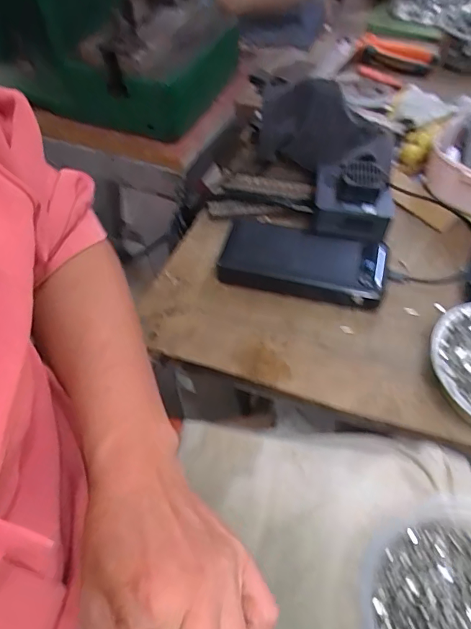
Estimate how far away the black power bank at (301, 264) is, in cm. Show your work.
Opposite edges: (223, 249), (387, 278)
True size ≈ 15.8 cm
Size in the image = sqrt((387 - 223)^2 + (278 - 249)^2) = 167 px
Focal length ≈ 470 px
Distance = focal length * true size / size in the image = 470 * 15.8 / 167 = 44.5 cm
